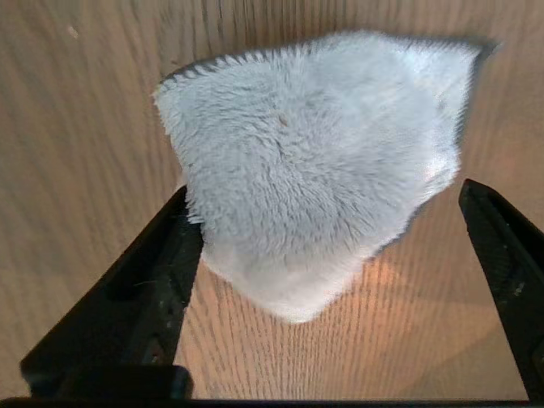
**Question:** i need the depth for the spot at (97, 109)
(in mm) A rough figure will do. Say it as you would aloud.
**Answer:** One hundred eighty-eight millimetres

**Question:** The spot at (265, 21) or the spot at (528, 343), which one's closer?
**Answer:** The spot at (528, 343)

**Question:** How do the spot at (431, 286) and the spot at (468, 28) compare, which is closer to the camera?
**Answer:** The spot at (468, 28)

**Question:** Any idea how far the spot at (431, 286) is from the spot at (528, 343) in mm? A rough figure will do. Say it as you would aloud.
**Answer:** One hundred eighty-five millimetres

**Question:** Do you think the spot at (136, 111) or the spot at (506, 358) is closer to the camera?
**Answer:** The spot at (136, 111)

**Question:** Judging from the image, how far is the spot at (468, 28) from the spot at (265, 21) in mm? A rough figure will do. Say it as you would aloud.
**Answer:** Ninety-four millimetres

